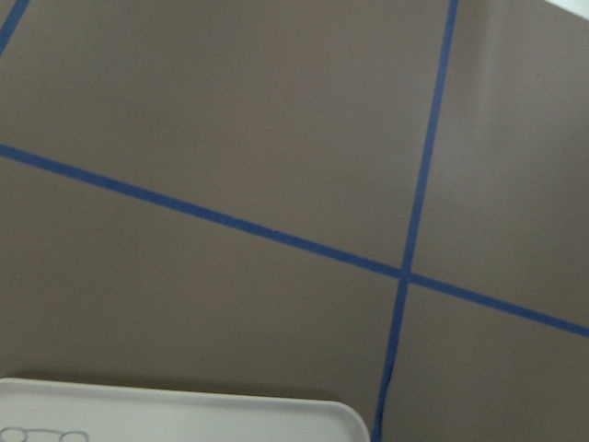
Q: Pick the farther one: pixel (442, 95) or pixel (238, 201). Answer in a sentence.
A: Pixel (442, 95) is the more distant one.
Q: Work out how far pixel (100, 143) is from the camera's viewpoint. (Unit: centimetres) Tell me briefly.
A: Estimated at 34.8 cm.
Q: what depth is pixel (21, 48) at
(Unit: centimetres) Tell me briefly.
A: Depth: 34.9 cm.
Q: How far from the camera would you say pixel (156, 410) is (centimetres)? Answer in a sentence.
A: It's 31.9 cm away.
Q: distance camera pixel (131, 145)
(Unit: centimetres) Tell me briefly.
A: Roughly 35.2 cm.
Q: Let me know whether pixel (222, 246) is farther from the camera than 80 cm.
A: No.
